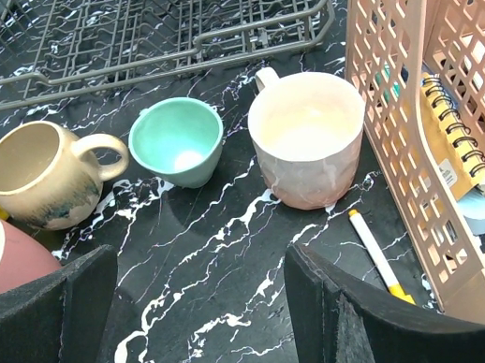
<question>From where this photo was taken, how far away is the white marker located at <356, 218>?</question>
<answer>roughly 31.7 centimetres</answer>
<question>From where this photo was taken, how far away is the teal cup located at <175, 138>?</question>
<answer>roughly 38.9 centimetres</answer>
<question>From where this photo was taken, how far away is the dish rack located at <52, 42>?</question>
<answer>roughly 57.9 centimetres</answer>
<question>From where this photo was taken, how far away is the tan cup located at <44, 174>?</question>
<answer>roughly 32.2 centimetres</answer>
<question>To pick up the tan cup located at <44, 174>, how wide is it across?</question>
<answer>roughly 11.0 centimetres</answer>
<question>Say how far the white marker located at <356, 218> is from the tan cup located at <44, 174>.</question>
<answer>roughly 27.5 centimetres</answer>
